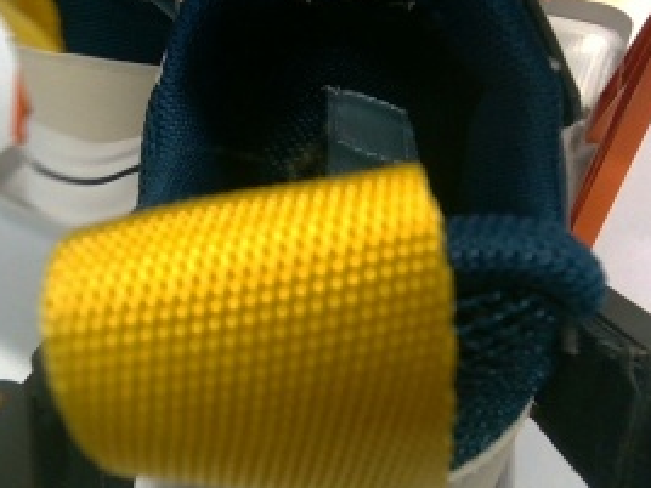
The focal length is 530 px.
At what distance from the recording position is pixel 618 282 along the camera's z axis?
20.0 centimetres

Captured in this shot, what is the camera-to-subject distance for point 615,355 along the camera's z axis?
0.07 metres

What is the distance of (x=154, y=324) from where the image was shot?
5.4 cm

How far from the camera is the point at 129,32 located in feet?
0.56

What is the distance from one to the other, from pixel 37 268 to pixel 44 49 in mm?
87

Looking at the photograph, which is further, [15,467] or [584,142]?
[584,142]

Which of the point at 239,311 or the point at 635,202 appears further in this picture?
the point at 635,202

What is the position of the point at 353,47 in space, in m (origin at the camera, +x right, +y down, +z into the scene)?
(0.004, -0.030, 0.082)

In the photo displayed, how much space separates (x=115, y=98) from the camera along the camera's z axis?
180mm

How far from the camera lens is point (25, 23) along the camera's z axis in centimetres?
16.3

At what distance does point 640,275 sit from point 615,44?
0.15 meters

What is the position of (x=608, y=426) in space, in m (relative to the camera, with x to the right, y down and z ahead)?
(0.039, 0.025, 0.074)

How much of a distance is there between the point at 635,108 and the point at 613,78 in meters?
0.09

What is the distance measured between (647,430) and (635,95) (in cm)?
11.2

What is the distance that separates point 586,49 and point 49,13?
0.865 feet

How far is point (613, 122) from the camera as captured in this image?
0.17m

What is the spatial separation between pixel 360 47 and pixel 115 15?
12.0 cm

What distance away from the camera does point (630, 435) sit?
71 mm

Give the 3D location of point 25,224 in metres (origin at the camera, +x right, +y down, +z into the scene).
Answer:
(-0.131, -0.009, 0.223)

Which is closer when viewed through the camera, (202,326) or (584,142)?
(202,326)

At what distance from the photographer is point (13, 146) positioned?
0.24m
